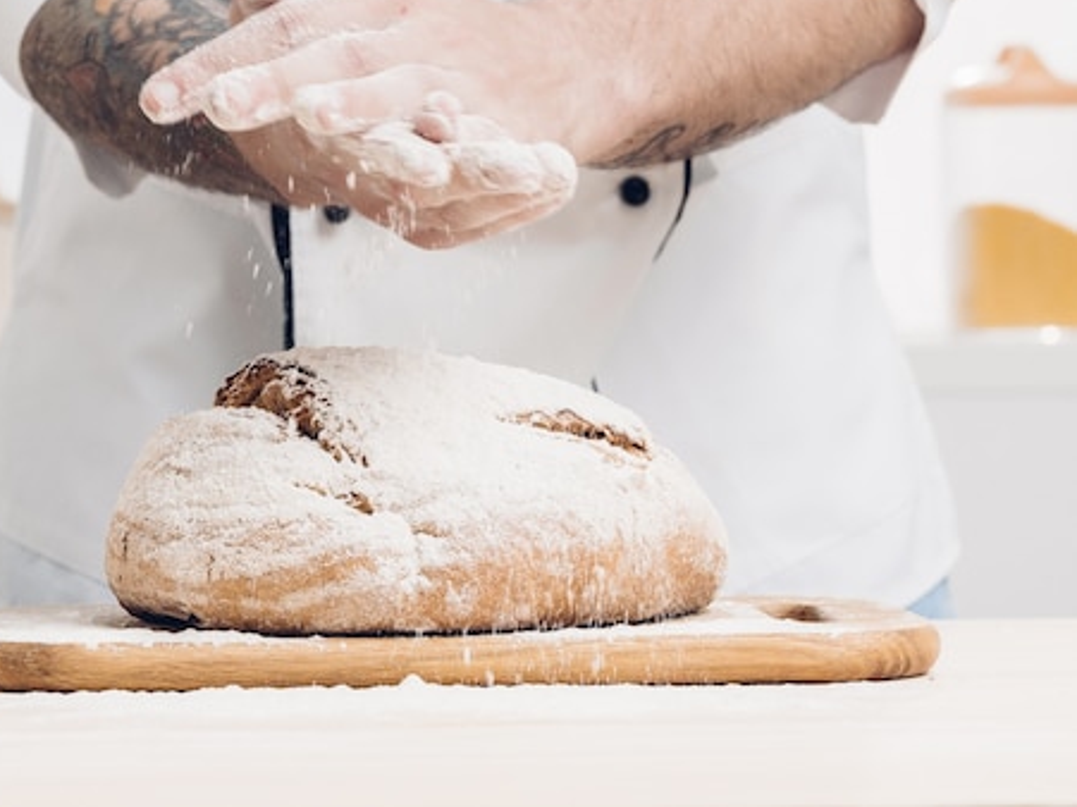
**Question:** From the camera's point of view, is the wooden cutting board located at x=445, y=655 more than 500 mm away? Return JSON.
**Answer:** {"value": true}

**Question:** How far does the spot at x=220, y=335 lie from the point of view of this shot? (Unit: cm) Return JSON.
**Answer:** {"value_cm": 163.6}

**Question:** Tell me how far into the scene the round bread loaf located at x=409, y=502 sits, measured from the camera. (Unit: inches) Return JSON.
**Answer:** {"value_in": 51.4}

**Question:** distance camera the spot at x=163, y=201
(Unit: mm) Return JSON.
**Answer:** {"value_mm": 1647}

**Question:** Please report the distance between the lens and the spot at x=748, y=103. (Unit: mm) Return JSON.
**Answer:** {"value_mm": 1521}

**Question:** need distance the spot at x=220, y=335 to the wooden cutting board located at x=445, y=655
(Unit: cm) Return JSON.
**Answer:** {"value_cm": 42.2}

